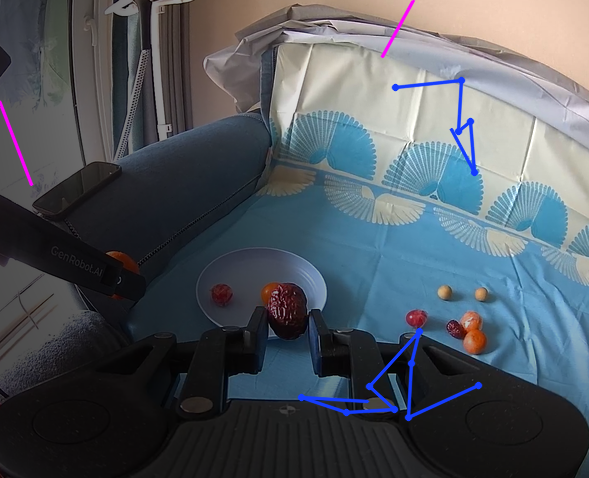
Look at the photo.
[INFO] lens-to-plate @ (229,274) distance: 50.1 centimetres
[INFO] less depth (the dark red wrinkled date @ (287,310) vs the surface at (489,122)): the dark red wrinkled date @ (287,310)
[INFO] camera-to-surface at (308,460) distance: 4.2 centimetres
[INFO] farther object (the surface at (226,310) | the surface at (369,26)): the surface at (369,26)
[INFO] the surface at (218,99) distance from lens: 108.9 centimetres
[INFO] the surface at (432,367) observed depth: 7.1 centimetres
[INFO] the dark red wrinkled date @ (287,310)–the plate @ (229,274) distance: 38.2 centimetres
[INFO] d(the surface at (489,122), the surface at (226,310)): 74.2 centimetres
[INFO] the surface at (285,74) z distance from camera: 77.6 centimetres
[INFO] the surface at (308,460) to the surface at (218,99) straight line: 123.5 centimetres
